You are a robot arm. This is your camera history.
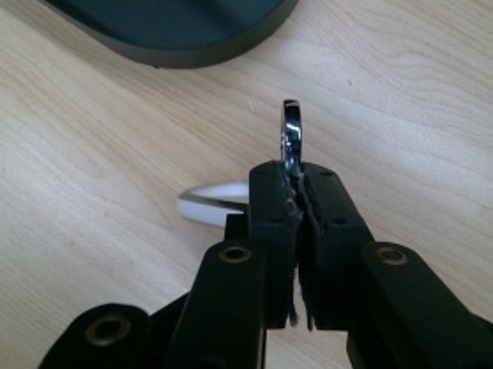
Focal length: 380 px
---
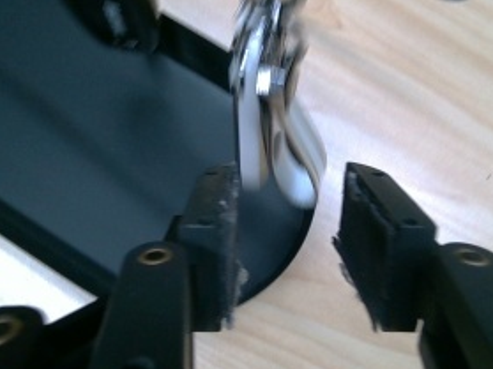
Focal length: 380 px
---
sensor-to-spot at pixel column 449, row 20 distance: 27.2 centimetres
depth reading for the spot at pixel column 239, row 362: 22.1 centimetres
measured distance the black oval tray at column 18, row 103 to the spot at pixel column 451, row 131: 28.4 centimetres
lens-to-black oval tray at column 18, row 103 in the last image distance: 24.5 centimetres
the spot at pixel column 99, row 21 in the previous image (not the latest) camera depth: 21.6 centimetres
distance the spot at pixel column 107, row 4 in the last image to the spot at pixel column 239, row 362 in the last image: 19.4 centimetres
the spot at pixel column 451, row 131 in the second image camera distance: 25.5 centimetres
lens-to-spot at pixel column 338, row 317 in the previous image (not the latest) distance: 8.2 centimetres
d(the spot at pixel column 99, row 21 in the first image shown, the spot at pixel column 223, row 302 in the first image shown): 20.5 centimetres
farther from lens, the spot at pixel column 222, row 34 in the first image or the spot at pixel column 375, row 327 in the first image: the spot at pixel column 222, row 34 in the first image
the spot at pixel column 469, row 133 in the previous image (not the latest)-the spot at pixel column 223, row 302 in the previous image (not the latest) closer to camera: the spot at pixel column 223, row 302 in the previous image (not the latest)
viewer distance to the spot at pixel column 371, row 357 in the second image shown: 22.3 centimetres
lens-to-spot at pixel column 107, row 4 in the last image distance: 15.1 centimetres
